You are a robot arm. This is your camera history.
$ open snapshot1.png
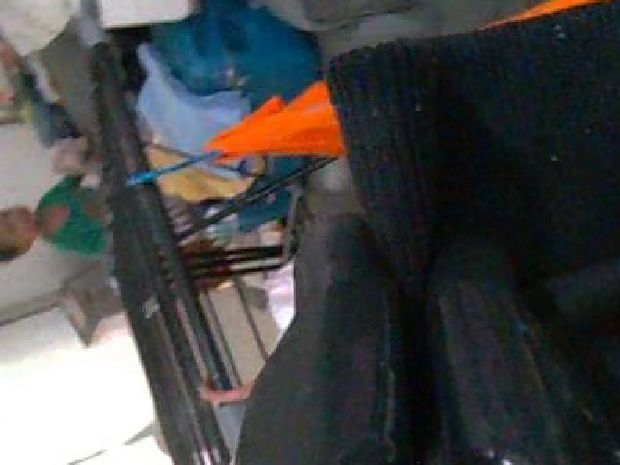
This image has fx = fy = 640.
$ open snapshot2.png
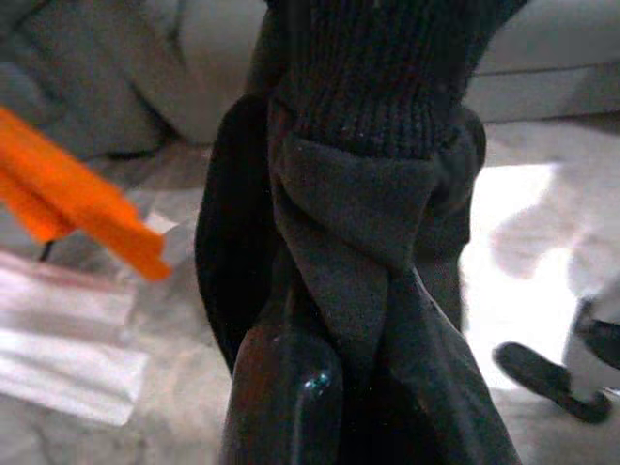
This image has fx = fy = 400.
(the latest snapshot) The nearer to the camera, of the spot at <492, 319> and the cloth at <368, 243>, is the cloth at <368, 243>.
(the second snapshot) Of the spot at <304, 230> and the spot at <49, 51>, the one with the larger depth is the spot at <49, 51>.
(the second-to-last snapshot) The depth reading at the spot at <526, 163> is 92 mm.
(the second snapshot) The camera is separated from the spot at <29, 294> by 555 mm.
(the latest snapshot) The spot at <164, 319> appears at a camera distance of 867 mm.
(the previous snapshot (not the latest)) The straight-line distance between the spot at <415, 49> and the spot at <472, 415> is 43 mm.
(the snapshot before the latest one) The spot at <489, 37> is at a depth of 88 mm.
